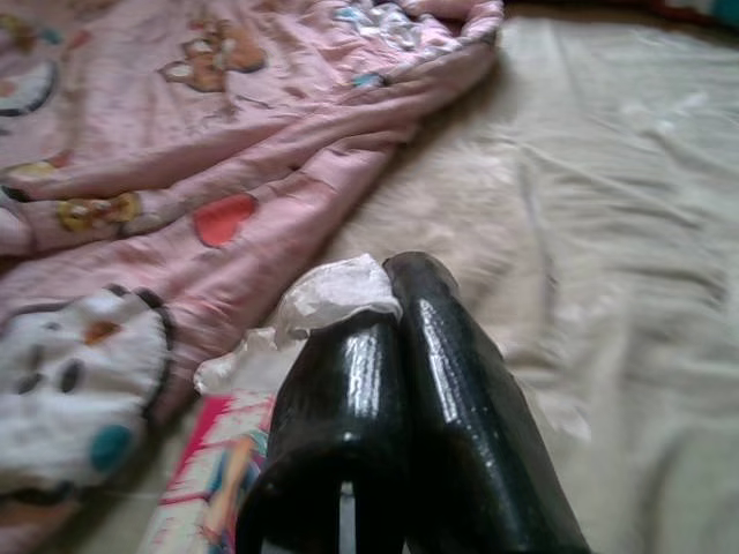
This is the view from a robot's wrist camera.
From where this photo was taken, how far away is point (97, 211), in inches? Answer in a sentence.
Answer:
In camera coordinates, point (97, 211) has a depth of 15.2 in.
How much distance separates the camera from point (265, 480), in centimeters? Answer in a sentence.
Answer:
The distance between the lens and point (265, 480) is 6.4 cm.
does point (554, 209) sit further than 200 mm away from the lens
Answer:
yes
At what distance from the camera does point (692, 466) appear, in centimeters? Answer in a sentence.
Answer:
The camera is separated from point (692, 466) by 25.2 cm.
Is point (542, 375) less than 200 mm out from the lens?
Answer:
no
